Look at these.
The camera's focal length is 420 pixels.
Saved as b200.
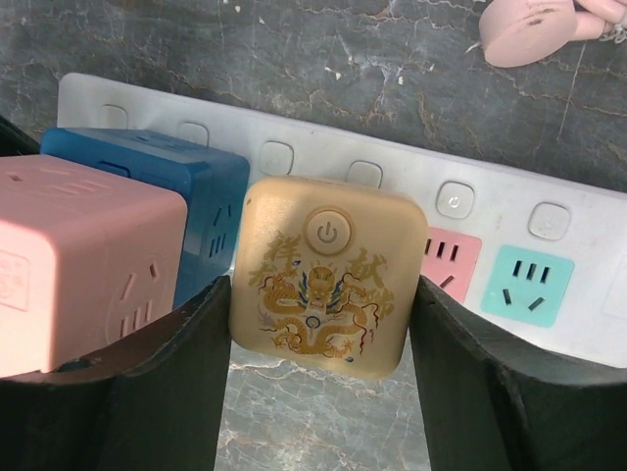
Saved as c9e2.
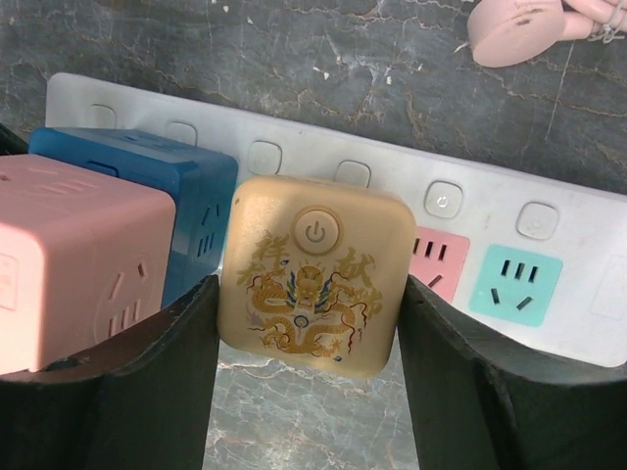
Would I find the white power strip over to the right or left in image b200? right
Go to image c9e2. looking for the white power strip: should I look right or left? right
